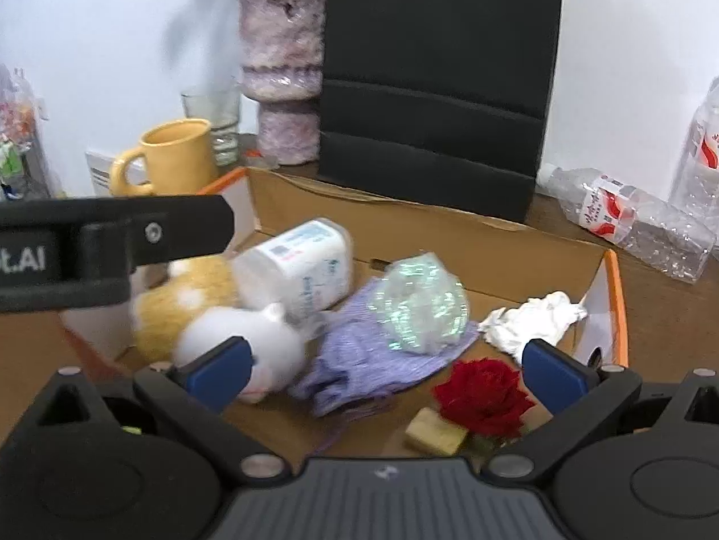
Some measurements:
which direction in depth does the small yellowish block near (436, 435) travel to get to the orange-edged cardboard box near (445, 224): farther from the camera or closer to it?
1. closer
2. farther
2
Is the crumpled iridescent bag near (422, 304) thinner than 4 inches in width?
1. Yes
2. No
1
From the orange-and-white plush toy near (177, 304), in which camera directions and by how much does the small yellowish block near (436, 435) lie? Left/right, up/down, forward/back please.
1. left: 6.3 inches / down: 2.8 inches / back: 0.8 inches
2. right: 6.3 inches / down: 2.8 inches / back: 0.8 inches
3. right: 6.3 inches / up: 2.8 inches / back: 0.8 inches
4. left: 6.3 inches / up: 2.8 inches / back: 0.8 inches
2
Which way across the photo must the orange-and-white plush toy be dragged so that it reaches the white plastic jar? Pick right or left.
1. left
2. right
2
